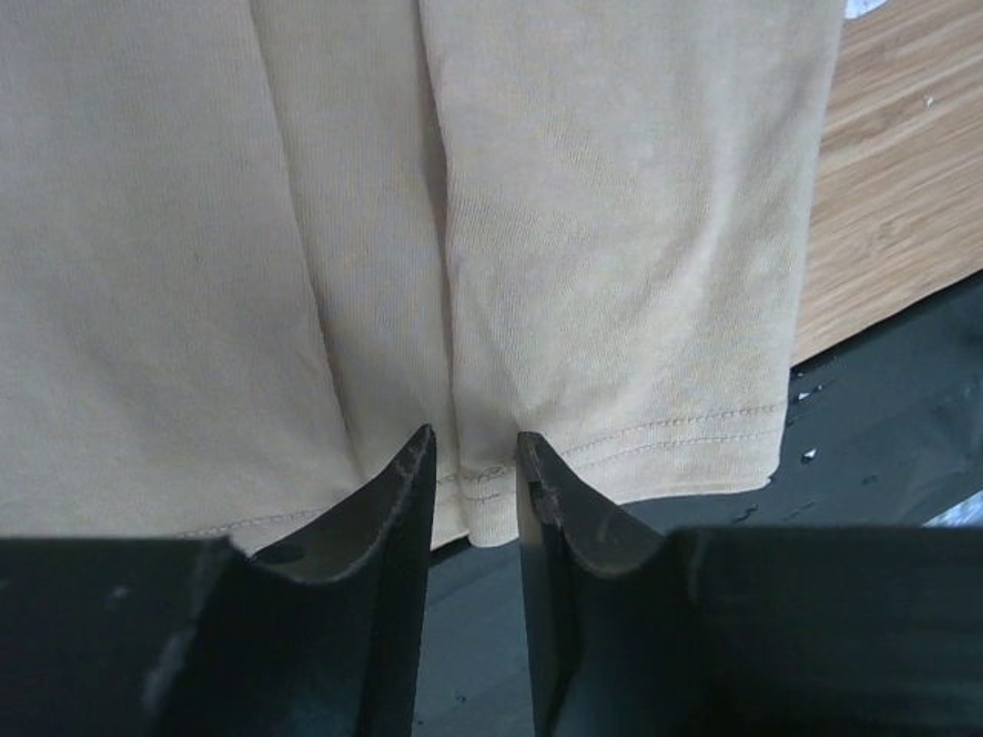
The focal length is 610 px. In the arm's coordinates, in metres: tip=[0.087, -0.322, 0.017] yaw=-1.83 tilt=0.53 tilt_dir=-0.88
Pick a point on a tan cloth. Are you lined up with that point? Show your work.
Tan cloth: pixel (254, 280)
Going straight down, the gripper lands at: (475, 440)
Gap right in the picture ≈ -0.046 m
Gap up in the picture ≈ 0.045 m
Picture right, in the arm's axes = (cos(yaw), sin(yaw)) = (cos(-1.83), sin(-1.83)) = (-0.256, -0.967)
Picture up, in the arm's axes = (-sin(yaw), cos(yaw)) = (0.967, -0.256)
Move = gap right × picture right + gap up × picture up = -0.046 × (-0.256, -0.967) + 0.045 × (0.967, -0.256) = (0.055, 0.033) m
Target = tip + move = (0.087, -0.322) + (0.055, 0.033) = (0.142, -0.289) m
Length of the move = √(0.055² + 0.033²) = 0.064 m
Lined up (within 0.02 m)? 0.064 ≥ 0.02, so no
